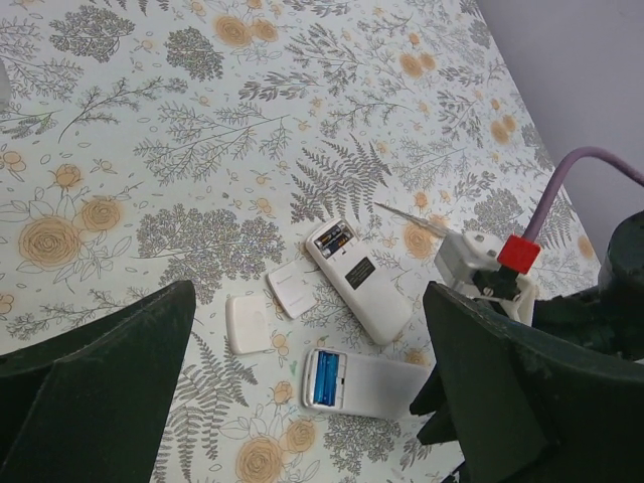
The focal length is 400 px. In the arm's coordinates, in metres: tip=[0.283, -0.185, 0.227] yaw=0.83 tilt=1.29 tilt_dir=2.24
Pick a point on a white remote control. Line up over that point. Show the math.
White remote control: pixel (387, 384)
Going straight down, the gripper lands at: (189, 348)
Offset right in the picture ≈ 0.184 m
Offset up in the picture ≈ -0.024 m
Picture right, in the arm's axes = (cos(yaw), sin(yaw)) = (cos(0.83), sin(0.83)) = (0.675, 0.738)
Picture up, in the arm's axes = (-sin(yaw), cos(yaw)) = (-0.738, 0.675)
Move = offset right × picture right + offset up × picture up = 0.184 × (0.675, 0.738) + (-0.024) × (-0.738, 0.675) = (0.142, 0.120) m
New position = tip + move = (0.283, -0.185) + (0.142, 0.120) = (0.425, -0.065) m
Distance to move = √(0.142² + 0.120²) = 0.186 m
Lined up before moving (within 0.02 m)? 0.186 ≥ 0.02, so no
